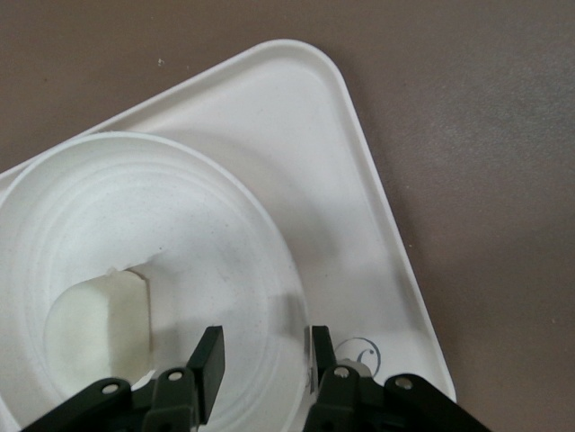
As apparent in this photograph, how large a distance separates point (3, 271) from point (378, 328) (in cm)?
21.4

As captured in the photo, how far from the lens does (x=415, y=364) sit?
177 millimetres

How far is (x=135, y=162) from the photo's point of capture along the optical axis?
0.181 meters

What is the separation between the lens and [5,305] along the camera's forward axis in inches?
7.99

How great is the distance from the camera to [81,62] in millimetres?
206

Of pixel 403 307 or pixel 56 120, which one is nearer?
pixel 403 307

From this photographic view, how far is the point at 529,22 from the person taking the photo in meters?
0.156

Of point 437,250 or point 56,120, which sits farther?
point 56,120

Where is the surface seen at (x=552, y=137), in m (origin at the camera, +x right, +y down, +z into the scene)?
(0.121, -0.037, 0.158)

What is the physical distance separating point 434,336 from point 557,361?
6.0cm

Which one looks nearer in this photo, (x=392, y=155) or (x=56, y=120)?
(x=392, y=155)

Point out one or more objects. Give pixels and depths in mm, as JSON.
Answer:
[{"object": "plate", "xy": [206, 234], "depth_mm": 190}, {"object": "bun", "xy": [95, 323], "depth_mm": 166}]

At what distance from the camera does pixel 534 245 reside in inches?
6.43

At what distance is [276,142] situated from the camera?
18.2 centimetres

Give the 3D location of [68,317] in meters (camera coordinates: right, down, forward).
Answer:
(-0.106, 0.048, 0.166)

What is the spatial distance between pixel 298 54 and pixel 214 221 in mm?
95

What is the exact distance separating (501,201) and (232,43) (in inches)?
6.25

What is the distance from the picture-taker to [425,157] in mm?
170
